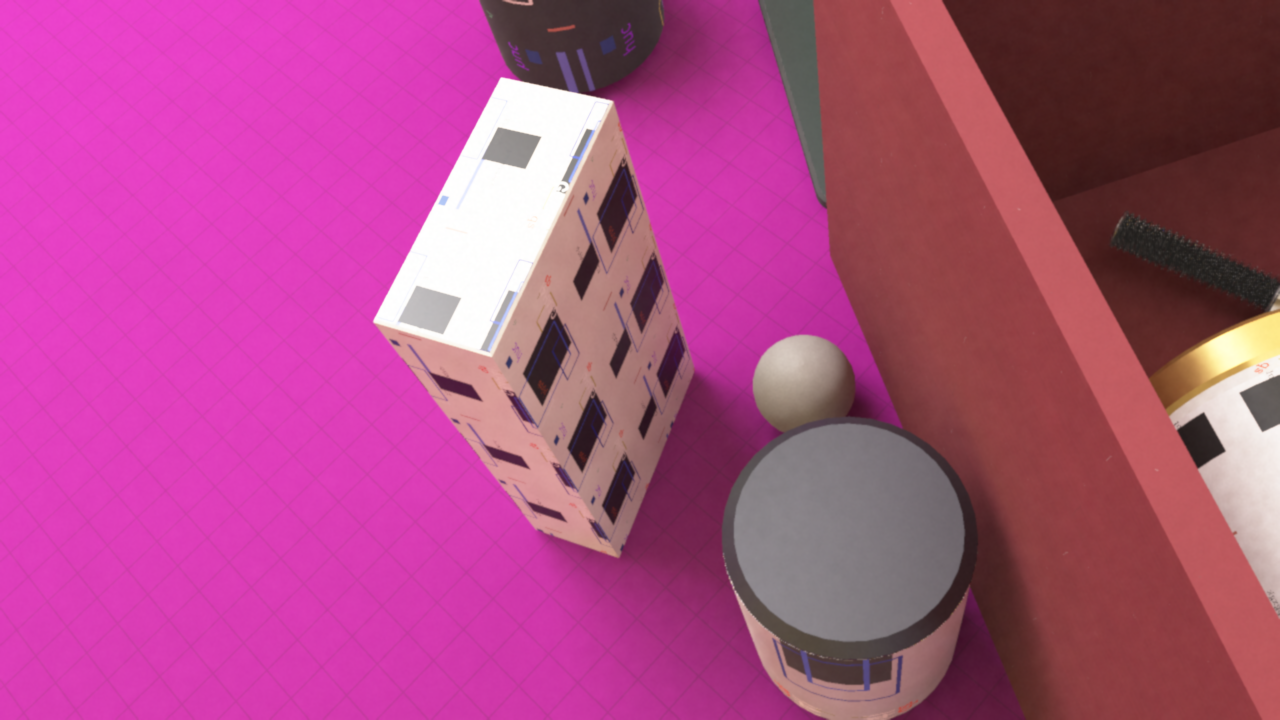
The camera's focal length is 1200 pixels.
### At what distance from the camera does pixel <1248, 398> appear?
About 371 mm.

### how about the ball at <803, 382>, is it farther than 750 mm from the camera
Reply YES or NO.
NO.

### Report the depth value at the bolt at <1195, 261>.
About 457 mm from the camera.

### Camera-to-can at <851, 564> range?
343 mm, roughly.

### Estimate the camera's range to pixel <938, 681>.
Roughly 421 mm from the viewpoint.

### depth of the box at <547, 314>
342 mm or so.

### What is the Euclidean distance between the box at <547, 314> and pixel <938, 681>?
That's roughly 198 mm.

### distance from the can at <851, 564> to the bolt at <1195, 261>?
~212 mm

